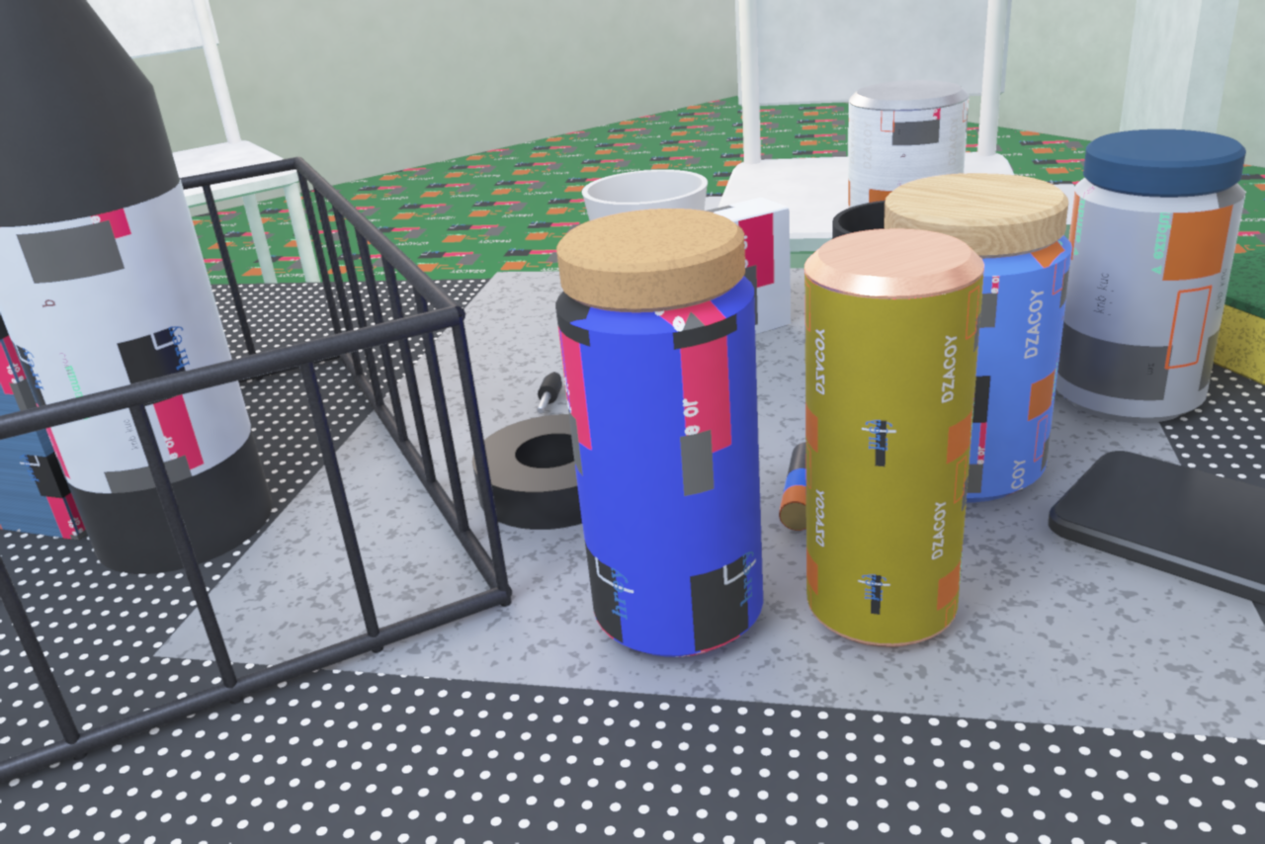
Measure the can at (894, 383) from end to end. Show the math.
Actual span ≈ 13.8 cm
Edges: (894, 229), (894, 646)
Apparent span = 646 - 229 = 417 px
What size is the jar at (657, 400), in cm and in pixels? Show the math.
Actual span ≈ 14.8 cm
Edges: (652, 210), (665, 655)
Apparent span = √((665 - 652)² + (655 - 210)²) = 445 px
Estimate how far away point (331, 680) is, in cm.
36.5
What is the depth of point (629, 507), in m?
0.328
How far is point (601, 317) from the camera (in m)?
0.304
